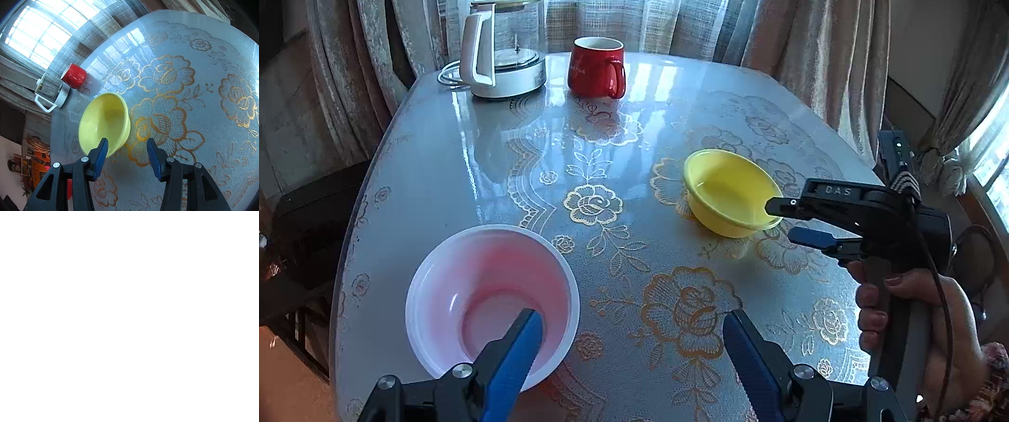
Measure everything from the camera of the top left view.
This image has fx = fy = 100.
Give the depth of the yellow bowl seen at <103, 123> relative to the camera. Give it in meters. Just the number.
0.184
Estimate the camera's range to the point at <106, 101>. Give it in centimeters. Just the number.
17.5
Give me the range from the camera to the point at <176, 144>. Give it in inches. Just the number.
4.5
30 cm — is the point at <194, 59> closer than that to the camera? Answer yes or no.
Yes
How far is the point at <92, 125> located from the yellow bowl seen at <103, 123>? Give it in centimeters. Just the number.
2.3
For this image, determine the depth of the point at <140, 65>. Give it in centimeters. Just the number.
20.4
